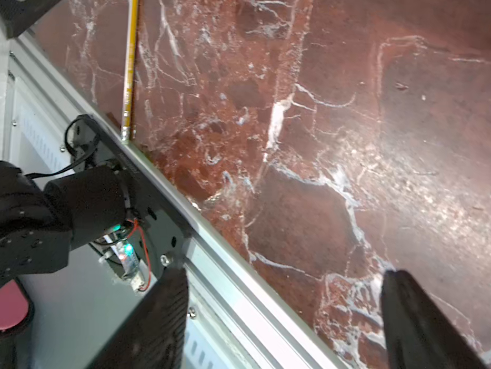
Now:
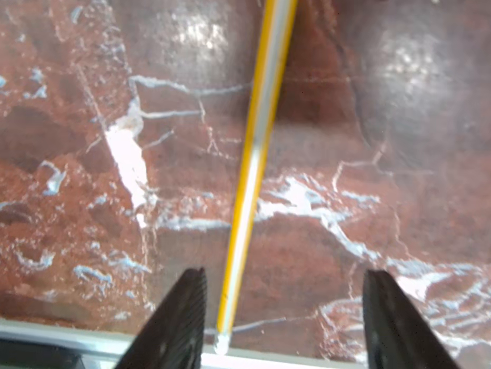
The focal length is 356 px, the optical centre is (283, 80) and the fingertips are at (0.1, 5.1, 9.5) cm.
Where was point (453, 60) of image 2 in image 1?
[427, 131]
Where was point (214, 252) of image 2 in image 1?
[288, 195]
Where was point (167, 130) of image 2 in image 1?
[297, 113]
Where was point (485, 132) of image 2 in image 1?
[441, 181]
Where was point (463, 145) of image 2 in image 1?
[428, 183]
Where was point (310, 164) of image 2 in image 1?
[350, 162]
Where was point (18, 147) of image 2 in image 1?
[239, 96]
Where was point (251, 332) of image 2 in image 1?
[281, 272]
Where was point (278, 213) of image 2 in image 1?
[326, 185]
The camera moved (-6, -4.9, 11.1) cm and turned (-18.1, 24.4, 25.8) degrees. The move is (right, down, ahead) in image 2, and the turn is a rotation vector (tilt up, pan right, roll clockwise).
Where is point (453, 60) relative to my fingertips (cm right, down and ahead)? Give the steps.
In image 1: (427, 131)
Lens distortion: small
Without the rotation = (427, 131) rotated by (18.1, -24.4, -25.8) degrees = (256, -12)
Disparity in x = 256 - 453 = -197 px
Pixels from centre = 256 - 283 = -27 px
Depth = (focal length · move right - pixels from centre · move ahead) / disparity = (356 · (-6) - (-27) · 11.1) / (-197) = (-2136 - (-299.7)) / (-197) = -1836.3 / (-197) = 9.3 cm
Right of the camera = (x - centre x) · depth / focal length = (453 - 283) · 9.3 / 356 = 4.4 cm
Down from the camera = (y - centre y) · depth / focal length = (60 - 80) · 9.3 / 356 = -0.5 cm
From the fingertips = (right, down, depth) - fingertips = (4.4, -0.5, 9.3) - (0.1, 5.1, 9.5) = (4.3, -5.6, -0.2) cm
Would the fingertips close on that exact spot? no
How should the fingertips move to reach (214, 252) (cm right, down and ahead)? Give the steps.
In image 1: (288, 195)
Lens distortion: small
Without the rotation = (288, 195) rotated by (18.1, -24.4, -25.8) degrees = (163, 105)
Disparity in y = 105 - 252 = -147 px
Pixels from centre = 105 - 80 = 25 px
Depth = (focal length · move down - pixels from centre · move ahead) / disparity = (356 · (-4.9) - 25 · 11.1) / (-147) = (-1744.4 - 277.5) / (-147) = -2021.9 / (-147) = 13.8 cm
Right of the camera ≈ -2.7 cm
Down from the camera ≈ 6.2 cm
From the fingertips = (right, down, depth) - fingertips = (-2.7, 6.2, 13.8) - (0.1, 5.1, 9.5) = (-2.8, 1.1, 4.3) cm
Would the fingertips close on that exact spot? no
